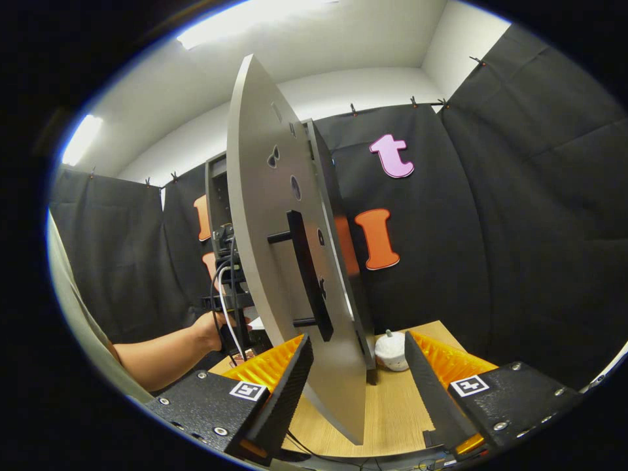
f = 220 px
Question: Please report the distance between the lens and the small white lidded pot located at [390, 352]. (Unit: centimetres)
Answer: 42.2 centimetres.

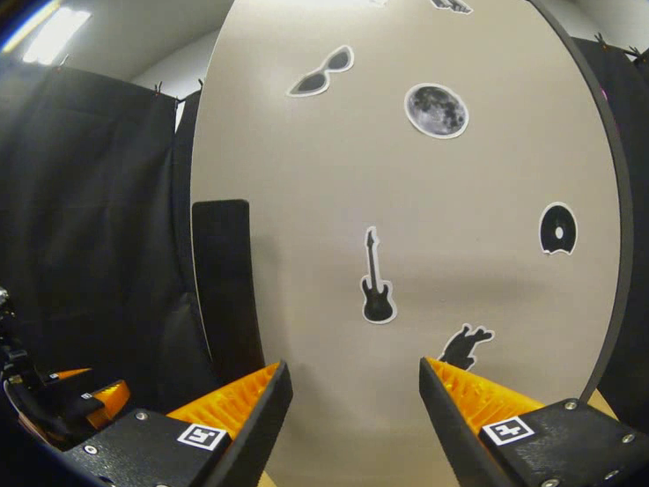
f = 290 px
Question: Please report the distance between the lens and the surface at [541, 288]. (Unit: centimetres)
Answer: 14.9 centimetres.

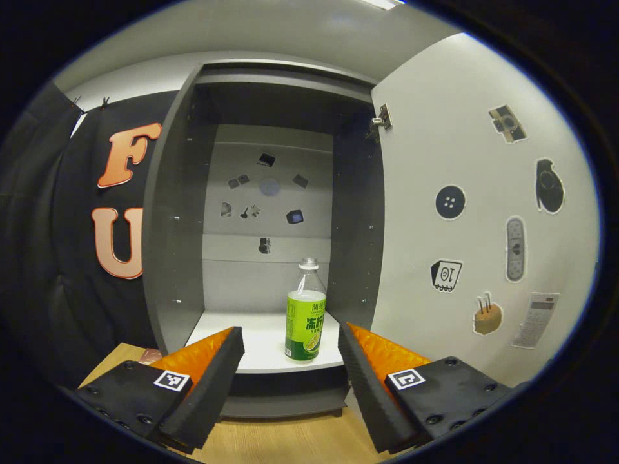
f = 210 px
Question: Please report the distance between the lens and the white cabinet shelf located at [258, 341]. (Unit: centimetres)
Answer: 34.7 centimetres.

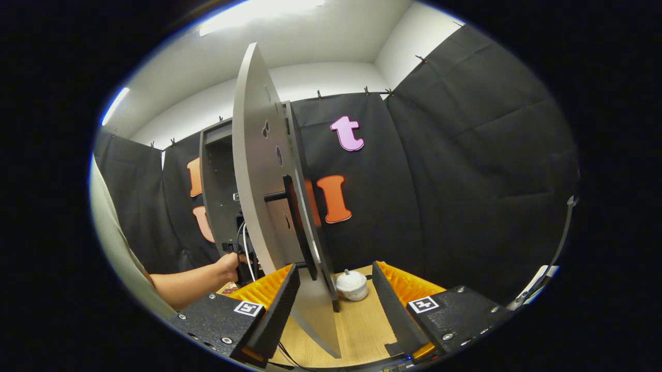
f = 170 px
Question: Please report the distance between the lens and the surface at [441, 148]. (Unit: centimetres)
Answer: 67.2 centimetres.

